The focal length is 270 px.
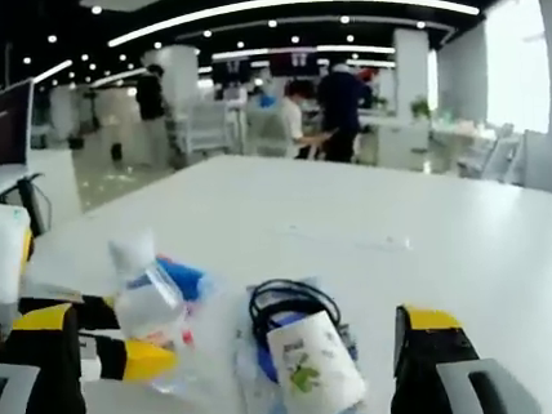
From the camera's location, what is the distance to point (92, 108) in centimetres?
397.4

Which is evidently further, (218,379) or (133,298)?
(218,379)

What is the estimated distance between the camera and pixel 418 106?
118.60 inches

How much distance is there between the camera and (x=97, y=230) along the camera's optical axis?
0.514 m

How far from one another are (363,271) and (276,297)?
0.505 ft

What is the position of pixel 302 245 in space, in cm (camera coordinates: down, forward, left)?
(6.9, 48.9, -4.8)

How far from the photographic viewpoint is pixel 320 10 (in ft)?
13.078

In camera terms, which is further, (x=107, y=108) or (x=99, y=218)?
(x=107, y=108)

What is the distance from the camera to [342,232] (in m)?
0.535

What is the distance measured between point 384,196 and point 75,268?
743 millimetres

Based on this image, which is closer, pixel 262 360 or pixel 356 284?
pixel 262 360

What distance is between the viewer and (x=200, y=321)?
12.23 inches

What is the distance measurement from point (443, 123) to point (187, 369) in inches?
136.51

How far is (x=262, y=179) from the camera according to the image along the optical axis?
0.850m

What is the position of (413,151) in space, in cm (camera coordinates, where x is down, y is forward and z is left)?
(-61.5, 289.1, -163.5)

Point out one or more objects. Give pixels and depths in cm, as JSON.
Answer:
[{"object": "bottle", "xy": [148, 299], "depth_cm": 17.1}, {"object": "bench", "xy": [462, 275], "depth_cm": 37.7}, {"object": "white pack", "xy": [315, 369], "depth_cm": 17.3}]

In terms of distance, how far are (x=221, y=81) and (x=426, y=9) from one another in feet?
13.553

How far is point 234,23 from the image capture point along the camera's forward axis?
438.1cm
